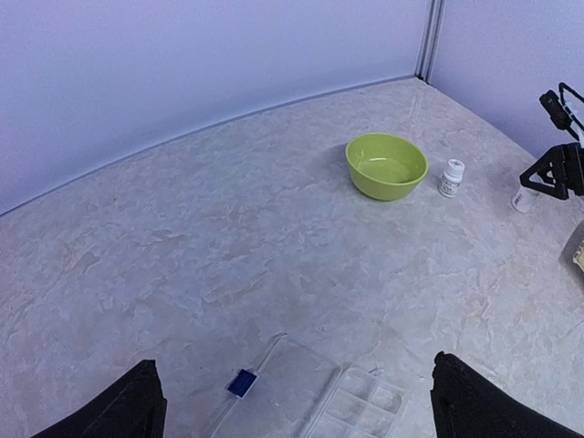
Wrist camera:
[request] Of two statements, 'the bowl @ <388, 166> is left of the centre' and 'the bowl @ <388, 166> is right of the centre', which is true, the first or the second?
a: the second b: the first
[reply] a
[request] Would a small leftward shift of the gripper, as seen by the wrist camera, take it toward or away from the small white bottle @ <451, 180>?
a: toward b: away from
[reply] b
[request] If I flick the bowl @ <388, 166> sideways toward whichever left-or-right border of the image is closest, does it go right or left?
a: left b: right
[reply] b
